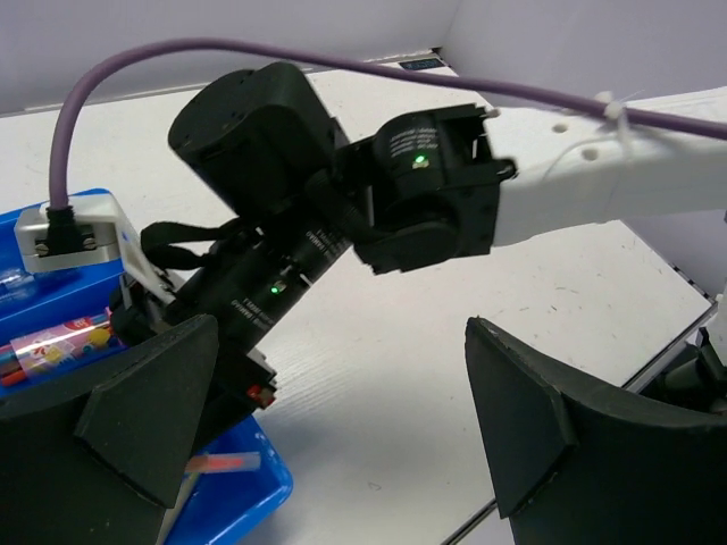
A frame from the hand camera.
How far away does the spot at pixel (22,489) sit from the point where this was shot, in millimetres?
65 mm
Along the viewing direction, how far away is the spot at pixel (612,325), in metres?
0.611 m
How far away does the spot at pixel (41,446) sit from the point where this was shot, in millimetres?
68 mm
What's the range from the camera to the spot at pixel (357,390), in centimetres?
47.1 cm
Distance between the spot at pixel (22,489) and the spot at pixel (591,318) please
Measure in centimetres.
66.1 cm
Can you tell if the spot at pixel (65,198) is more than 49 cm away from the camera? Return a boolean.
False
